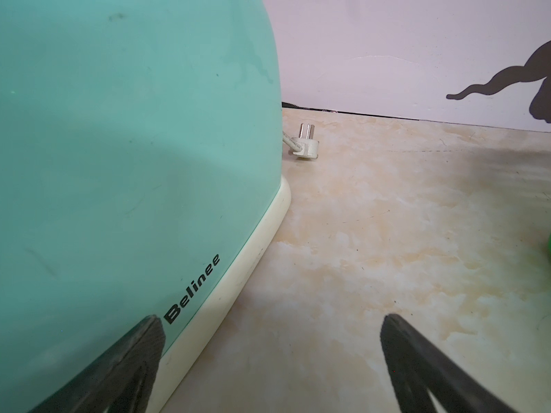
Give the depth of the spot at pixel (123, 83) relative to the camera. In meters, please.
0.072
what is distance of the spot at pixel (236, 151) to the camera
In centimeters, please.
13.2
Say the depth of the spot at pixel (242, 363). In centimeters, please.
15.6
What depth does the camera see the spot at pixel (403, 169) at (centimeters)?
28.9
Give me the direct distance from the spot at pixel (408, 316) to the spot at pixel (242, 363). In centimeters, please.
12.4
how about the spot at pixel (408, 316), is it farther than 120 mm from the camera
Yes
